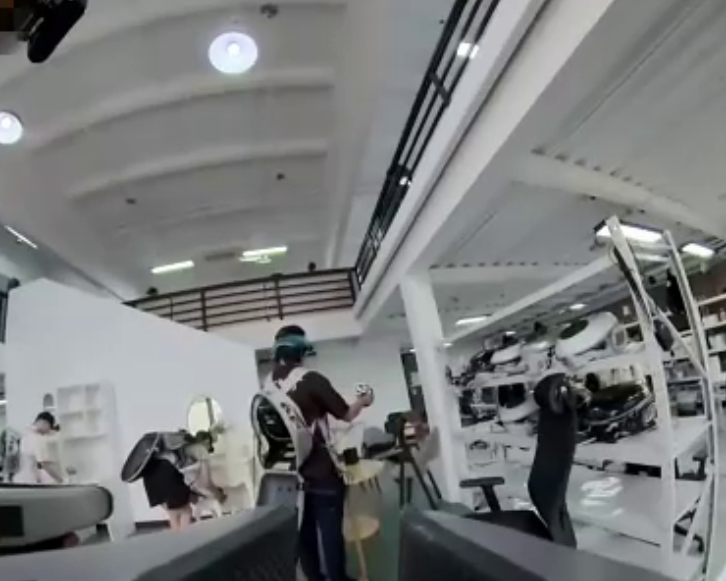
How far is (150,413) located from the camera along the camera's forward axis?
2812 millimetres

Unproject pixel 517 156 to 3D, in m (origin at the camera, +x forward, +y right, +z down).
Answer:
(1.650, 0.890, -0.819)

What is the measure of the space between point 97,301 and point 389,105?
215.26 inches

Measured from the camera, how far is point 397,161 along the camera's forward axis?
3.408 meters

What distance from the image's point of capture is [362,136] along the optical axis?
14.600 feet

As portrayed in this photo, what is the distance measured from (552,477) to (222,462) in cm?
303.3

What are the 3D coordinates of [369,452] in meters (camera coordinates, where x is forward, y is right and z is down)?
(3.393, 0.103, 2.045)

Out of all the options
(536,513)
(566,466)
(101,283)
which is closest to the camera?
(566,466)

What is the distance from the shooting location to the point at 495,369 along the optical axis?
1.997m

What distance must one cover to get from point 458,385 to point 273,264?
7.042 metres

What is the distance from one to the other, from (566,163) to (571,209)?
893mm

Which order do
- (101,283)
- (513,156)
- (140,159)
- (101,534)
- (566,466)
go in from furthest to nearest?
1. (101,283)
2. (140,159)
3. (101,534)
4. (513,156)
5. (566,466)

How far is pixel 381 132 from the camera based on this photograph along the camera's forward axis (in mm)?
5553

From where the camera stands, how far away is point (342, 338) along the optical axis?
5341 millimetres

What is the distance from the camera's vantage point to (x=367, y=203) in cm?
731.2

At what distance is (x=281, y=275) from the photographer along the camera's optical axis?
5421mm

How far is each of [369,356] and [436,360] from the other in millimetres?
3413

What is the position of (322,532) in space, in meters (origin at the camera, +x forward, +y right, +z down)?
(1.274, -0.218, 1.322)

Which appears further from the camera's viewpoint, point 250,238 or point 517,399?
point 250,238

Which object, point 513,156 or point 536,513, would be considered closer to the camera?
point 536,513

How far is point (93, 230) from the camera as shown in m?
5.670

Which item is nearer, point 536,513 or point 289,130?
point 536,513

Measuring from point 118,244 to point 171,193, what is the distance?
234.6 cm
